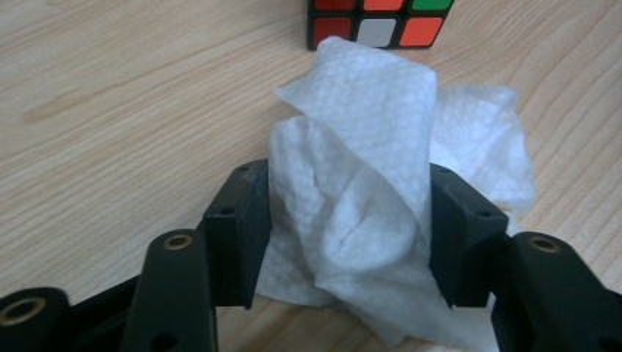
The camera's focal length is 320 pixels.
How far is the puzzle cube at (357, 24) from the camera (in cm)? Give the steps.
Real size ≈ 5.5 cm
Endpoints: (307, 24), (442, 24)
Apparent size = 442 − 307 = 135 px
Depth = focal length × real size / apparent size = 320 × 5.5 / 135 = 13.0 cm
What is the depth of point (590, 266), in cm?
10.7
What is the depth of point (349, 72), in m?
0.09
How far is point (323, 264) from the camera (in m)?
0.08
